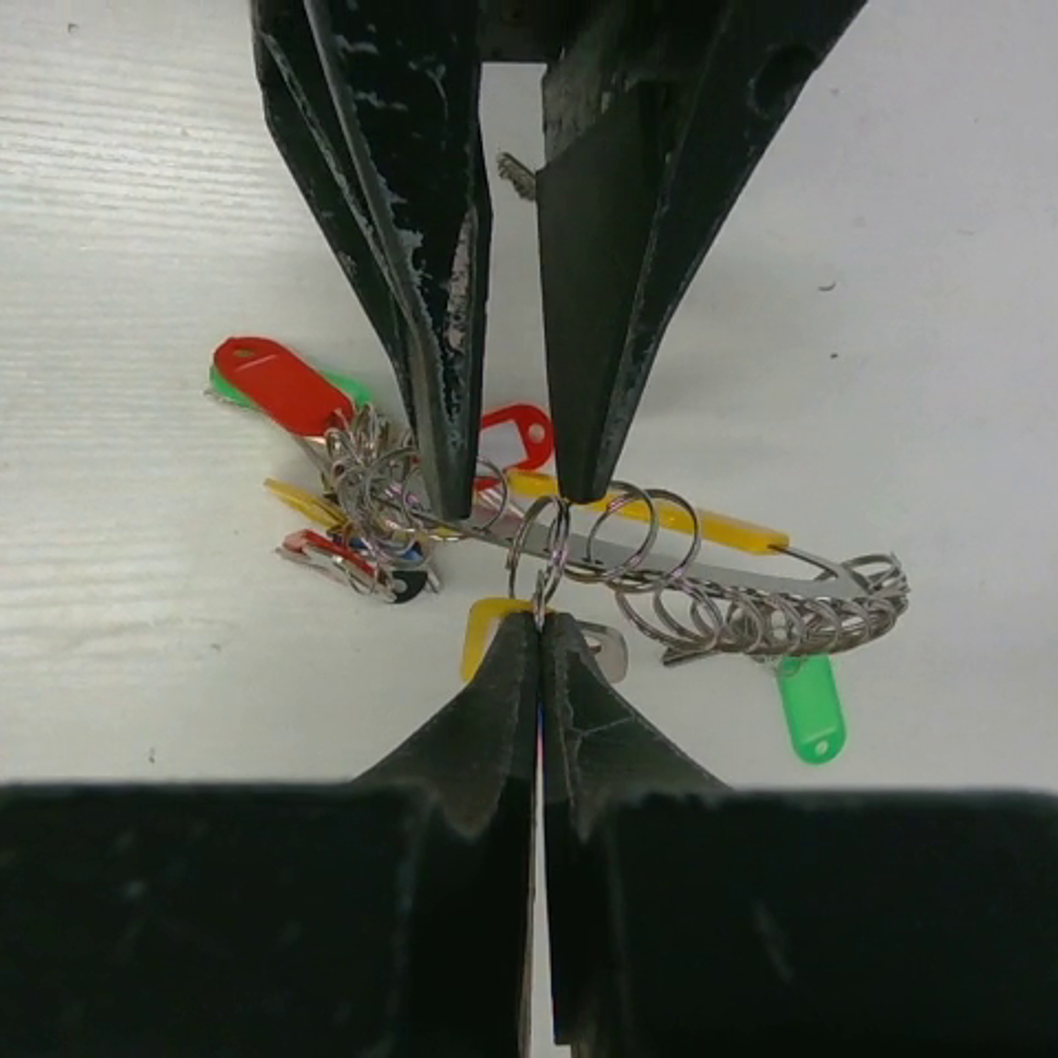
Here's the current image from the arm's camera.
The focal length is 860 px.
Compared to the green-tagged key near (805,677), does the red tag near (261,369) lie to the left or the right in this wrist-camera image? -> Left.
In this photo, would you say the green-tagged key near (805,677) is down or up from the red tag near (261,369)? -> Down.
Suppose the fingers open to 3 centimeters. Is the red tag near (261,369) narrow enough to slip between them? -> Yes.
